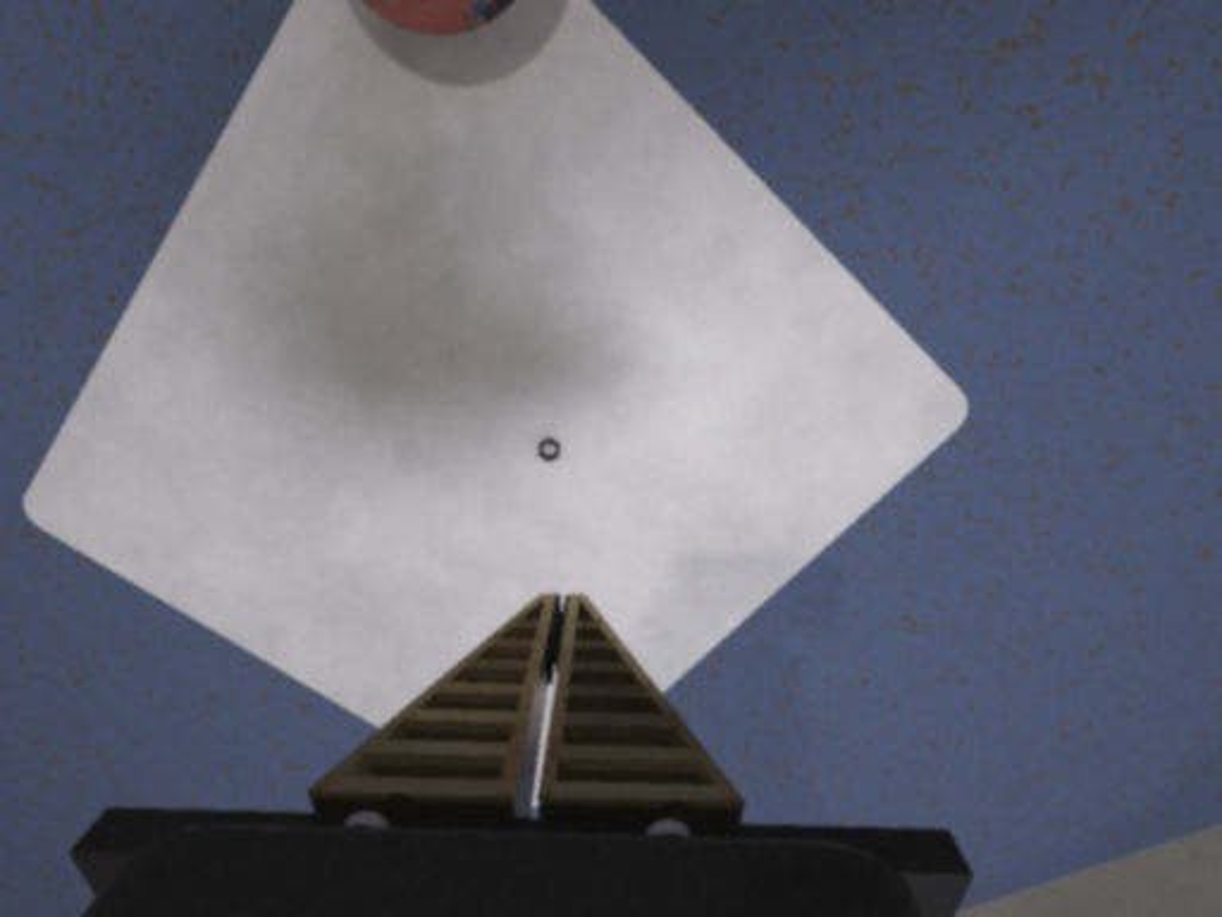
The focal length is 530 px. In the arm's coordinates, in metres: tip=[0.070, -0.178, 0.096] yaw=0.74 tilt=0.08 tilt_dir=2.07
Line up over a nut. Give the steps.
Nut: at (554, 445)
Where the gripper would land: (587, 425)
Gap right in the image ≈ -0.015 m
Gap up in the image ≈ -0.008 m
Image right, in the arm's axes = (cos(yaw), sin(yaw)) = (cos(0.74), sin(0.74)) = (0.738, 0.674)
Image up, in the arm's axes = (-sin(yaw), cos(yaw)) = (-0.674, 0.738)
Move = gap right × image right + gap up × image up = -0.015 × (0.738, 0.674) + (-0.008) × (-0.674, 0.738) = (-0.006, -0.016) m
Goal = tip + move = (0.070, -0.178) + (-0.006, -0.016) = (0.064, -0.194) m
Distance to move = √((-0.006)² + (-0.016)²) = 0.017 m
Lined up before moving (within 0.02 m)? 0.017 < 0.02, so yes
